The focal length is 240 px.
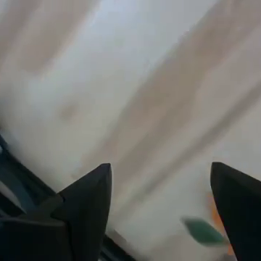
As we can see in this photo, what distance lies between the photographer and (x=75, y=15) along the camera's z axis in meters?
0.250

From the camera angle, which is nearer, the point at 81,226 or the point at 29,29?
the point at 81,226

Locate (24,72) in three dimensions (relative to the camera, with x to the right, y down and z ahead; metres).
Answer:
(-0.120, -0.066, 0.272)

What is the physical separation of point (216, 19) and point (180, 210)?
8.67 inches

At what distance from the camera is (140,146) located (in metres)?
0.276

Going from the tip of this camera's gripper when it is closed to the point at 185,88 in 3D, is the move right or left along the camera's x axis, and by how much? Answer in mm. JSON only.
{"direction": "right", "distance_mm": 46}

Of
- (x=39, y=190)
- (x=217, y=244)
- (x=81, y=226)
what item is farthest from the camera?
(x=39, y=190)

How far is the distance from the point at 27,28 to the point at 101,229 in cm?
24.8

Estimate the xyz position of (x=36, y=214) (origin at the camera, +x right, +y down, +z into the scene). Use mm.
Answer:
(-25, 22, 62)

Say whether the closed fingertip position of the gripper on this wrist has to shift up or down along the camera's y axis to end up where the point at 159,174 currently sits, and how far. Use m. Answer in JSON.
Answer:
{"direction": "down", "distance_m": 0.033}

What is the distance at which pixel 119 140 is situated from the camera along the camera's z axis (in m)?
0.277

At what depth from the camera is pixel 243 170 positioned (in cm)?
26.7

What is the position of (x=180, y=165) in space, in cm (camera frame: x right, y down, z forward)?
(6.0, 4.2, 27.5)

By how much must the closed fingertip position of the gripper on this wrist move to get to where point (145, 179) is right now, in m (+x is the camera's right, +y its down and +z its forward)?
(0.004, 0.039, 0.176)

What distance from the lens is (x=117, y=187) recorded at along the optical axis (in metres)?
0.292

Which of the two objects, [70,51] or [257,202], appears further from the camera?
[70,51]

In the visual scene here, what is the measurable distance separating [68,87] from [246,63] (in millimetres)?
195

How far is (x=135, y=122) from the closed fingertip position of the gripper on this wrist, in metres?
0.164

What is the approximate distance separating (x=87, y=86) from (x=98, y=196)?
201mm

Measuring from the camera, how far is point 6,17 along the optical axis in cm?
26.0

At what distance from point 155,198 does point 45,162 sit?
0.144 meters

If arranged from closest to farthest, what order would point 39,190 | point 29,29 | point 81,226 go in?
point 81,226 → point 29,29 → point 39,190

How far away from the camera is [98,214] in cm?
8.4

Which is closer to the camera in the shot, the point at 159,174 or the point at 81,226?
the point at 81,226

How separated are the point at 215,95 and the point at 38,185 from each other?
0.235 m

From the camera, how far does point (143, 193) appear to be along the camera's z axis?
0.290 metres

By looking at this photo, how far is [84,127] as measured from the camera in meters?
0.279
